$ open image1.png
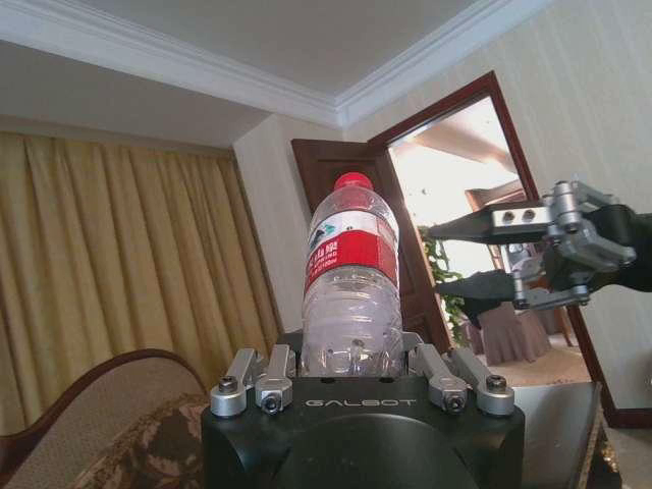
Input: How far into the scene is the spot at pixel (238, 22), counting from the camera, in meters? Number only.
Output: 1.97
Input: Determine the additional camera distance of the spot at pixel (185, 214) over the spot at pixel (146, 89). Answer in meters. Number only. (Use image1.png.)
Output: 0.82
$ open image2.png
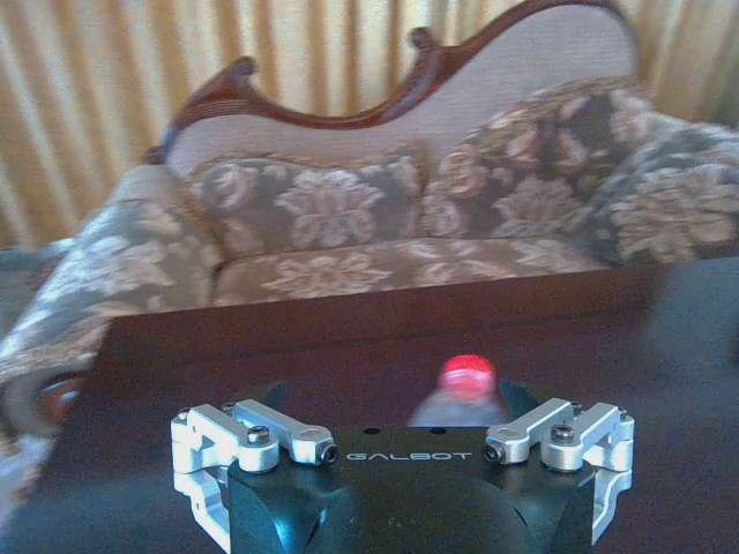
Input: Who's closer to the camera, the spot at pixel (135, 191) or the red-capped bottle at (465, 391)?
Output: red-capped bottle at (465, 391)
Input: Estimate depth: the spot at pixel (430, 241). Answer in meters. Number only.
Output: 1.42
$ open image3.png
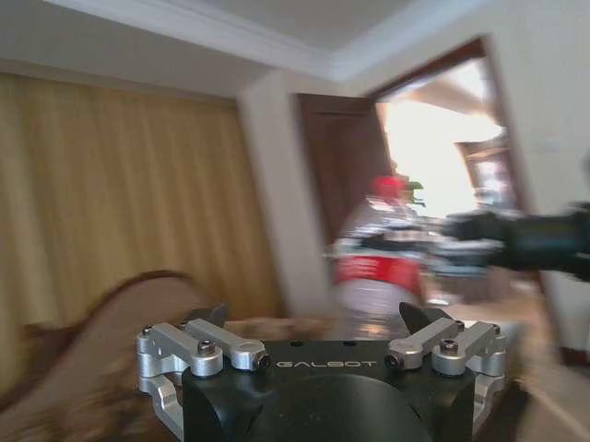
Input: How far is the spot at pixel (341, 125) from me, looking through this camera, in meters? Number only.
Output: 2.42
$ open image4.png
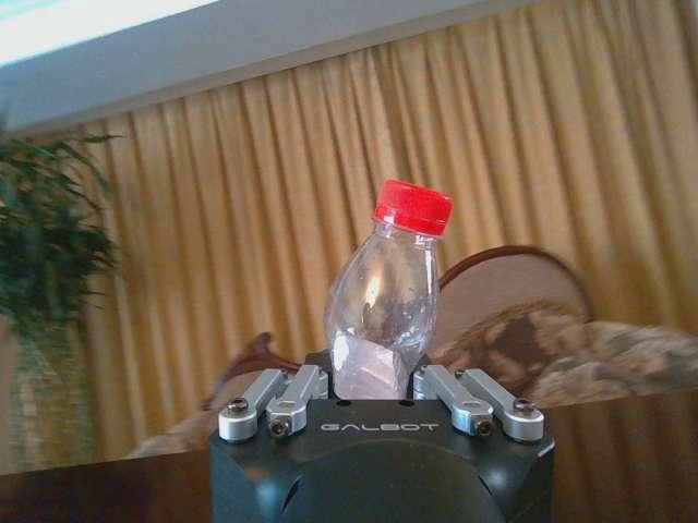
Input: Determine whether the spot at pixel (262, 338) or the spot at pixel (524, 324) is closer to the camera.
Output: spot at pixel (524, 324)
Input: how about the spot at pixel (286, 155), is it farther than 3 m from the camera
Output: no
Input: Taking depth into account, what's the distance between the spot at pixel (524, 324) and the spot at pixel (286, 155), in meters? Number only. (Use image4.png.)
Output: 1.63
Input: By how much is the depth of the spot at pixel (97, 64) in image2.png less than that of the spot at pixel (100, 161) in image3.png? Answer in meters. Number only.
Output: 0.29
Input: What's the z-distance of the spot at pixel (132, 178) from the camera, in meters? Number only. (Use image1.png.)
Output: 2.55
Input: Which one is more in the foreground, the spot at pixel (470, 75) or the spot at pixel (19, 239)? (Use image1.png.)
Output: spot at pixel (19, 239)
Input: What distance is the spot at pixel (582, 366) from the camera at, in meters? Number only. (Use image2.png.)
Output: 0.38
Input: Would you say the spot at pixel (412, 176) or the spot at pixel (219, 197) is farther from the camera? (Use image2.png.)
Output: spot at pixel (412, 176)
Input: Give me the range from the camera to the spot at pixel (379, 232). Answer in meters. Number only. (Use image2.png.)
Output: 1.41
